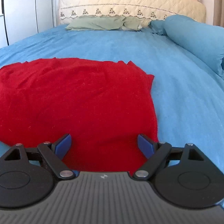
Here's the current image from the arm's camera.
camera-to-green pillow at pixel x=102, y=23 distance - 901mm
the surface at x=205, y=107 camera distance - 197mm
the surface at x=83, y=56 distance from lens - 370mm
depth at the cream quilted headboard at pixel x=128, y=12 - 1050mm
